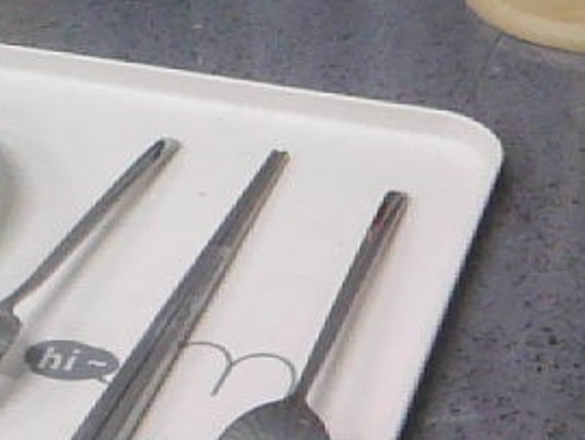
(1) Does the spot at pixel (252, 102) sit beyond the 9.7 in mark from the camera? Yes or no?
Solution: Yes.
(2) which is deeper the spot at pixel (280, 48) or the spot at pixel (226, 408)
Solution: The spot at pixel (280, 48).
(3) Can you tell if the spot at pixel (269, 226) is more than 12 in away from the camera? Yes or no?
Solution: Yes.
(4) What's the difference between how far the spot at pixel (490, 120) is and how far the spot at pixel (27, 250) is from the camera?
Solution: 3.1 in.
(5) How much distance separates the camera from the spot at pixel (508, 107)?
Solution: 19.2 in.
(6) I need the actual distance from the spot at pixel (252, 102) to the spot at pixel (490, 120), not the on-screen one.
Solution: 4.2 in.
